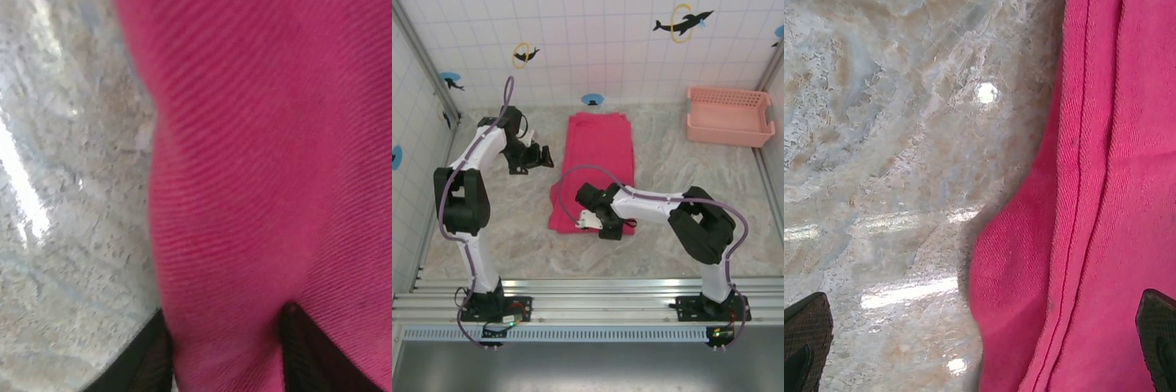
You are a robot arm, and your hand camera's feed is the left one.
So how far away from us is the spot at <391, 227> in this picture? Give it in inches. 3.3in
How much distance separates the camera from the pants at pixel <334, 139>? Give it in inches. 2.9in
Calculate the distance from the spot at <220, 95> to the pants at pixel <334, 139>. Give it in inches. 1.1in
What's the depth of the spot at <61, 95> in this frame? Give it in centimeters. 7.0cm
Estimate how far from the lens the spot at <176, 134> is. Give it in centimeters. 6.5cm
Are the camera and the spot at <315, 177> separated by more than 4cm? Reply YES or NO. YES
